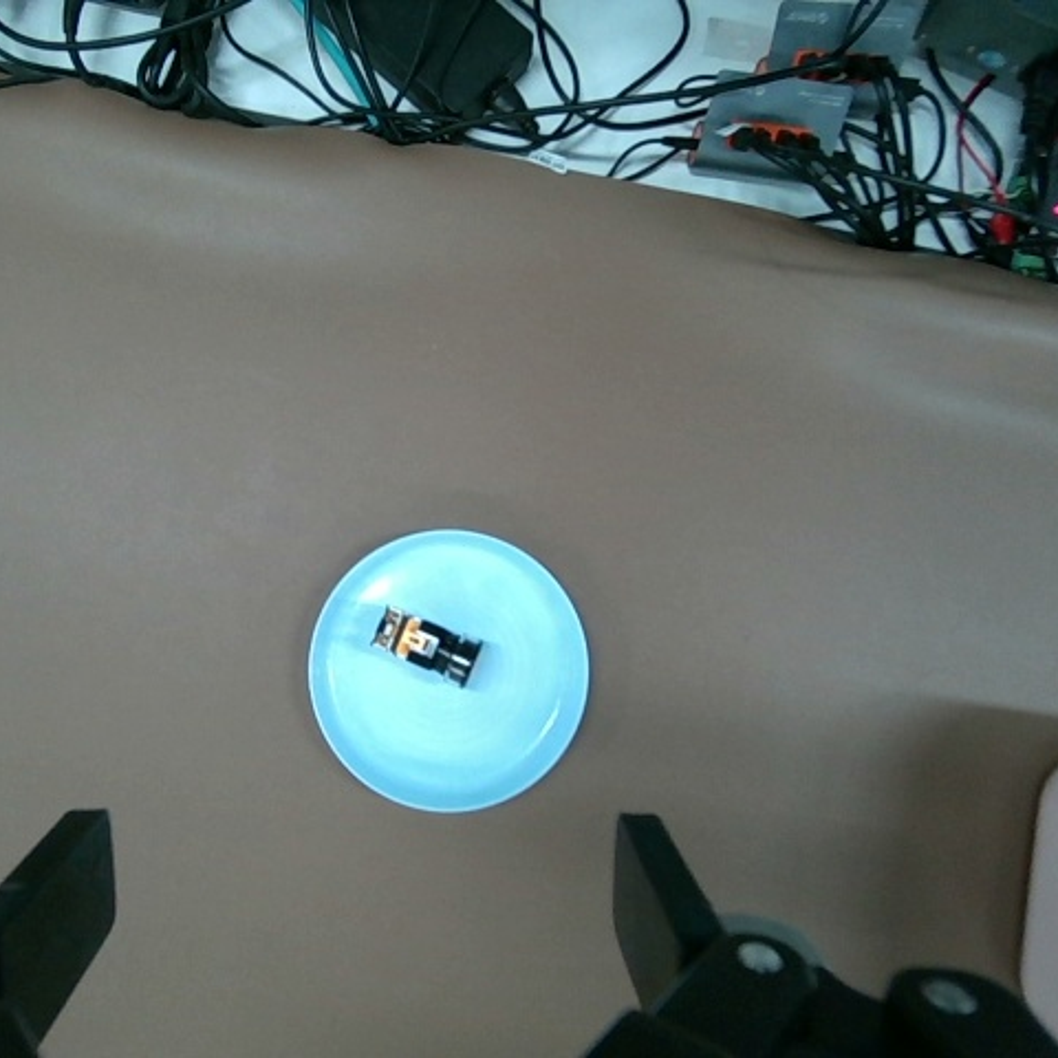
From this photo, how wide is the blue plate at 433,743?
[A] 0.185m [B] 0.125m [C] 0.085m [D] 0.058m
[A] 0.185m
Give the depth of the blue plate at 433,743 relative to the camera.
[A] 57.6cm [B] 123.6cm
[A] 57.6cm
